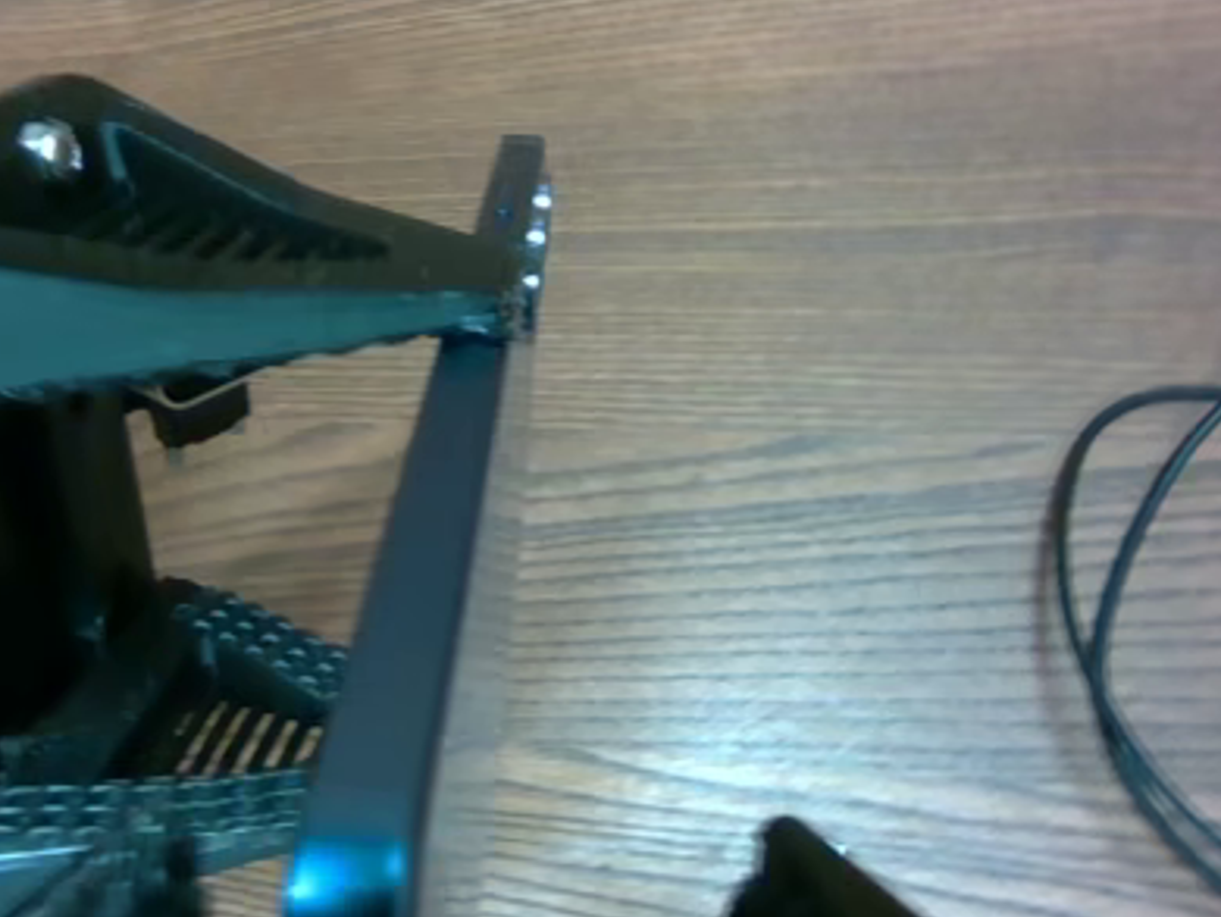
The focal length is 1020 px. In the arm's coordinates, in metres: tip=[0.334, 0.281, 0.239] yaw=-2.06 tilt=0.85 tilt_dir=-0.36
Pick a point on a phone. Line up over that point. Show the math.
Phone: pixel (417, 561)
Going straight down, the gripper lands at: (483, 867)
Error right in the image: about -0.002 m
Error up in the image: about 0.021 m
Image right, in the arm's axes = (cos(yaw), sin(yaw)) = (cos(-2.06), sin(-2.06)) = (-0.470, -0.883)
Image up, in the arm's axes = (-sin(yaw), cos(yaw)) = (0.883, -0.470)
Move = error right * image right + error up * image up = -0.002 * (-0.470, -0.883) + 0.021 * (0.883, -0.470) = (0.019, -0.008) m
Goal = tip + move = (0.334, 0.281) + (0.019, -0.008) = (0.353, 0.273) m
Length of the move = sqrt(0.019^2 + (-0.008)^2) = 0.021 m
Already lined up (within 0.02 m)? 0.021 >= 0.02, so no
